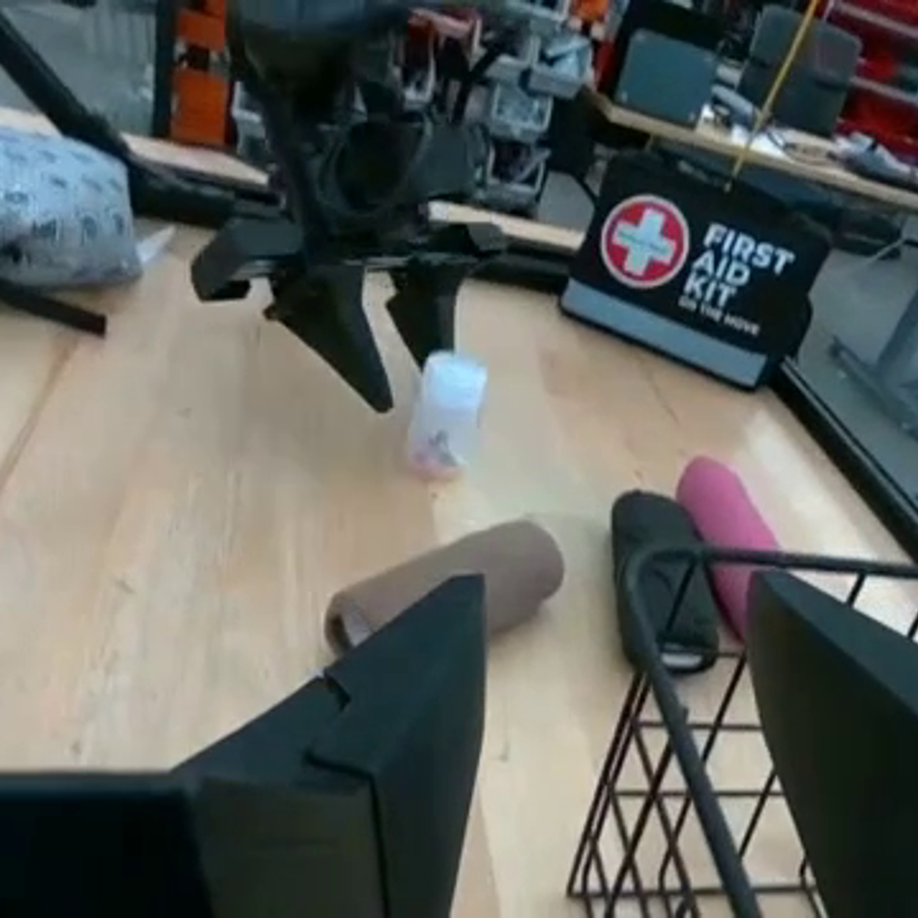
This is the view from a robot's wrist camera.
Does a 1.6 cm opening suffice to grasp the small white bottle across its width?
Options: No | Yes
No
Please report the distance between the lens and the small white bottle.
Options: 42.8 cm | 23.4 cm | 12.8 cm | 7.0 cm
42.8 cm
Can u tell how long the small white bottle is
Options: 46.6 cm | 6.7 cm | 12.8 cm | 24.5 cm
6.7 cm
